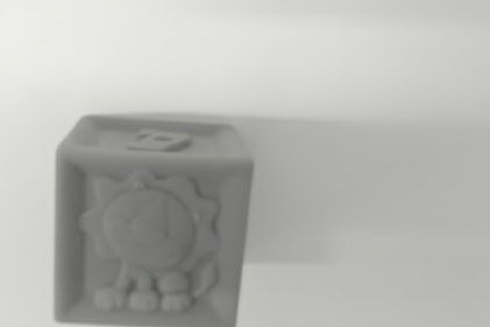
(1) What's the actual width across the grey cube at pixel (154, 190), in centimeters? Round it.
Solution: About 5 cm.
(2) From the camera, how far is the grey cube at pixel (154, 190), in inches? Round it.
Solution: About 6 in.
